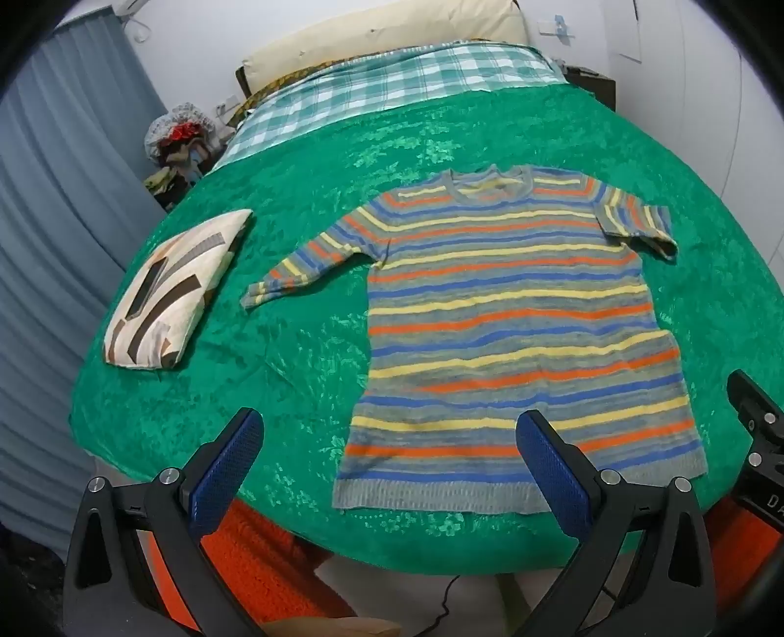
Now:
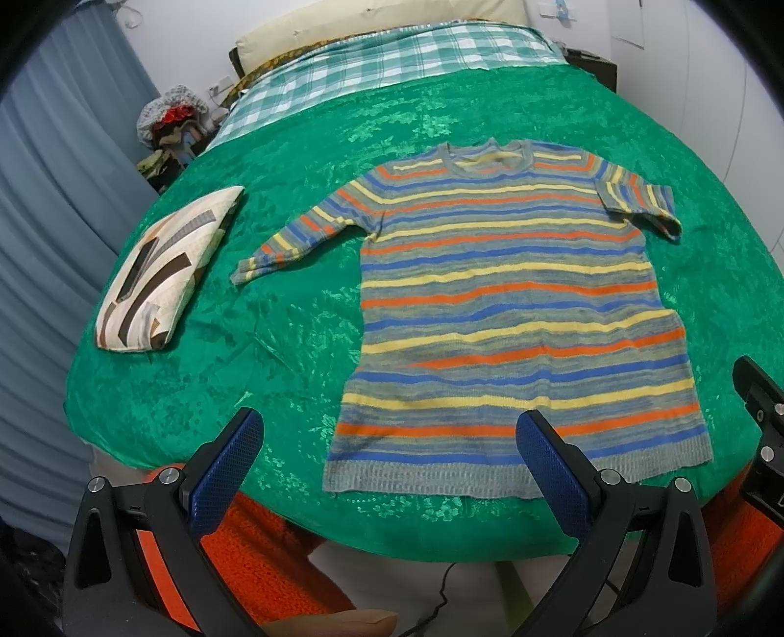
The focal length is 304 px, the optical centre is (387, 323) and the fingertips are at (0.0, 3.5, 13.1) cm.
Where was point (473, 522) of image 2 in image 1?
[474, 537]
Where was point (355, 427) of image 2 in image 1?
[363, 448]
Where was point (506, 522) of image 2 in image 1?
[506, 536]
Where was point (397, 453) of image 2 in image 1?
[403, 472]
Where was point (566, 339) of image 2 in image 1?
[564, 363]
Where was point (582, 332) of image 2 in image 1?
[579, 356]
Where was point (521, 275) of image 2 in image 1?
[521, 302]
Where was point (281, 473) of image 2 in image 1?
[292, 490]
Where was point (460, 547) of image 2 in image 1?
[461, 560]
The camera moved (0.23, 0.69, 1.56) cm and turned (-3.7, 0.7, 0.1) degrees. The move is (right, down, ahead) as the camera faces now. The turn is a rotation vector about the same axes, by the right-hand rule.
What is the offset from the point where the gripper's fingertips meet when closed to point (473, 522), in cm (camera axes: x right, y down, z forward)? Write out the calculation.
Same point in image 1: (474, 537)
Lens distortion: too large to triangulate
Depth by eye ≈ 19.1 cm
Right of the camera ≈ 6.6 cm
Down from the camera ≈ 15.4 cm
Offset = (right, down, depth) − fingertips = (6.6, 15.4, 19.1) − (0.0, 3.5, 13.1) = (6.6, 11.9, 6.0) cm
Between the fingers? no
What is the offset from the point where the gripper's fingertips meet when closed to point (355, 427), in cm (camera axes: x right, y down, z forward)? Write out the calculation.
Same point in image 1: (363, 448)
Lens distortion: small
Corrected for the turn = (363, 448) rotated by (3.7, -0.7, -0.1) degrees = (360, 426)
Shift in x = 360 − 355 = 5 px, too small to triangulate
Depth by eye ≈ 25.3 cm
Right of the camera ≈ -2.8 cm
Down from the camera ≈ 9.1 cm
Offset = (right, down, depth) − fingertips = (-2.8, 9.1, 25.3) − (0.0, 3.5, 13.1) = (-2.8, 5.6, 12.2) cm
Between the fingers? no
